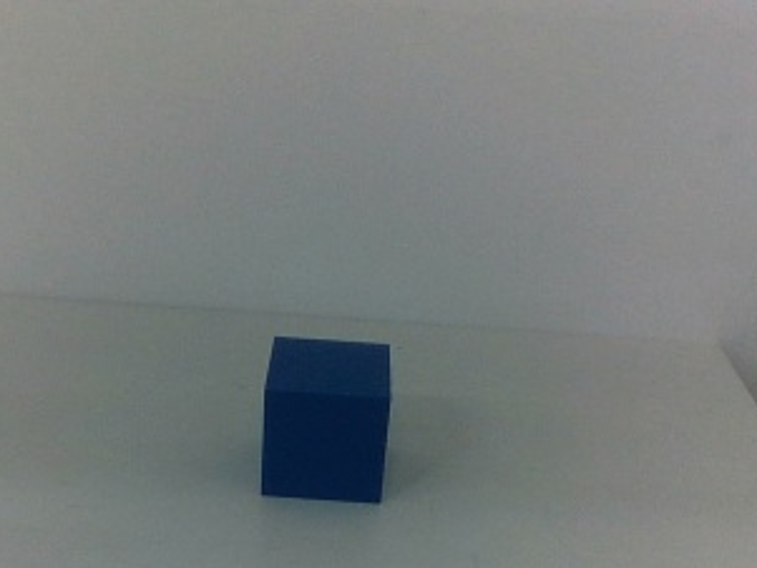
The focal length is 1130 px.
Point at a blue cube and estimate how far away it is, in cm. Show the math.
Location: (328, 383)
Edges: (320, 499), (331, 344)
Size in pixels = √((331 - 320)² + (499 - 344)²) = 155 px
Actual size ≈ 6.6 cm
Distance from the camera = focal length · actual size / size in pixels = 1130 · 6.6 / 155 = 48.1 cm
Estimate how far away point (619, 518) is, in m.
0.478
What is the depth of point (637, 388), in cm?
59.2
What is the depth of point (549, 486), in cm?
49.8
